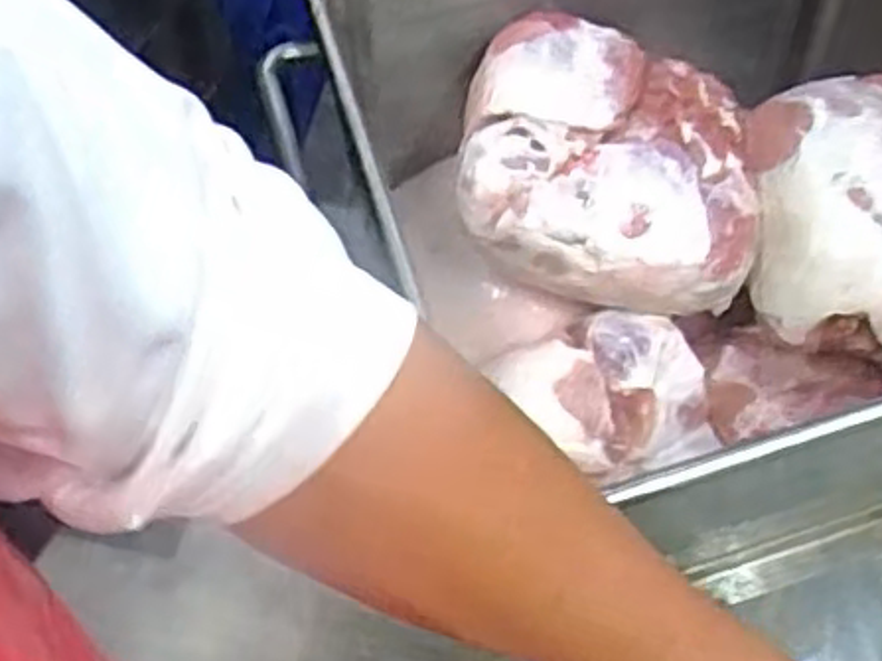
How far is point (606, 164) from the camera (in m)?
1.081
